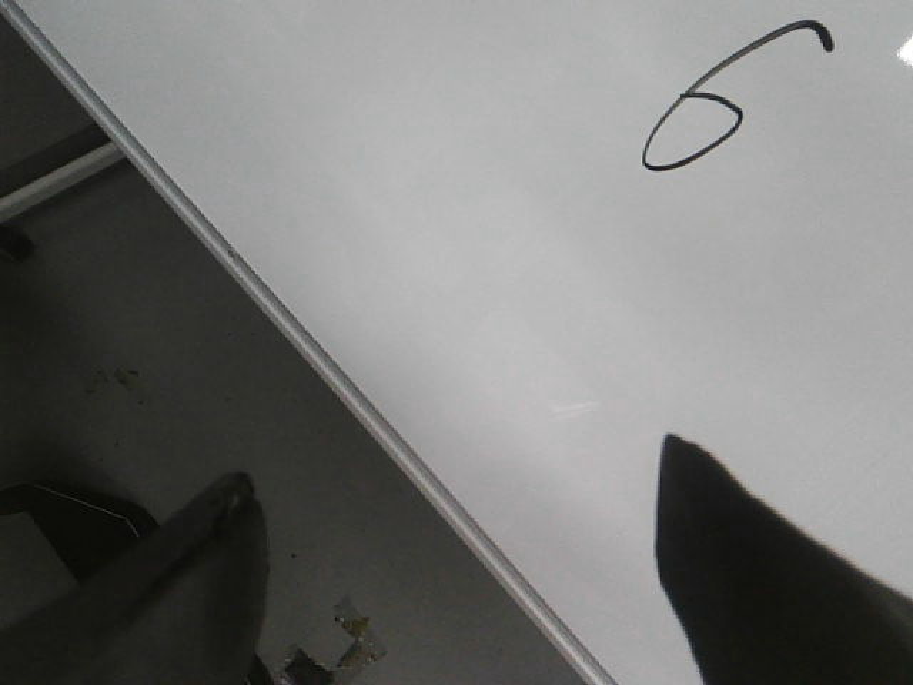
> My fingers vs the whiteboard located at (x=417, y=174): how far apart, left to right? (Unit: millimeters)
Left 25mm
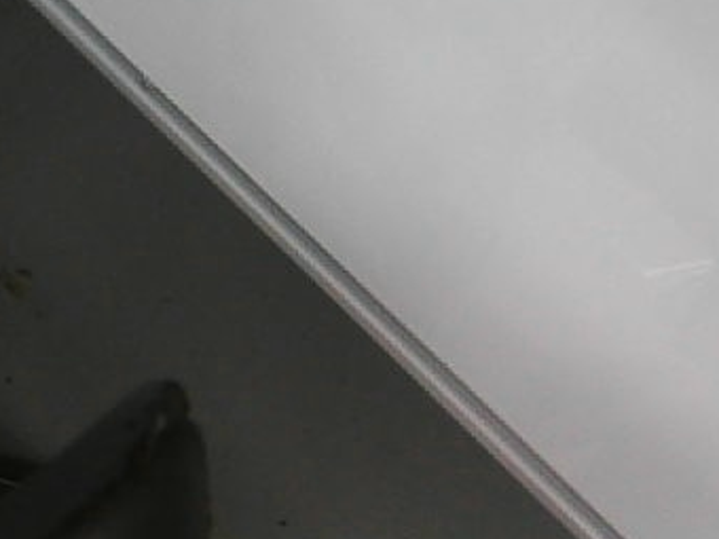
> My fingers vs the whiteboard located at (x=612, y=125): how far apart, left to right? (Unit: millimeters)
Right 42mm
